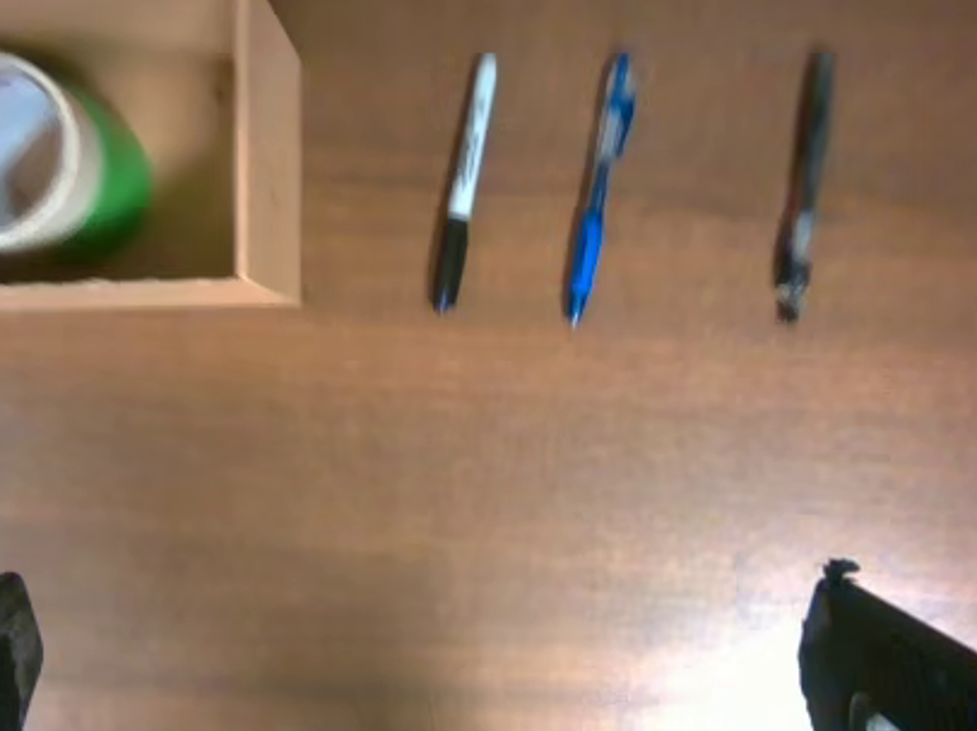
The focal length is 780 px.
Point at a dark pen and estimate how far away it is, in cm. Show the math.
Position in the image: (802, 174)
Edges: (784, 320), (821, 49)
Apparent size = √((821 - 784)² + (320 - 49)²) = 274 px
Real size ≈ 14.3 cm
Depth = focal length · real size / apparent size = 780 · 14.3 / 274 = 40.7 cm
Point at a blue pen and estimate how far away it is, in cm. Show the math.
Position in the image: (595, 183)
Edges: (574, 325), (628, 57)
Apparent size = √((628 - 574)² + (325 - 57)²) = 273 px
Real size ≈ 14.4 cm
Depth = focal length · real size / apparent size = 780 · 14.4 / 273 = 41.1 cm
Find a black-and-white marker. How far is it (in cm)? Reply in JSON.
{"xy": [465, 174], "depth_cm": 40.6}
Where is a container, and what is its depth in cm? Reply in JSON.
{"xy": [261, 164], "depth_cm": 34.2}
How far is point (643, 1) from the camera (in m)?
0.412
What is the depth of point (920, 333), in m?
0.392
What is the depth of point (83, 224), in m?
0.380
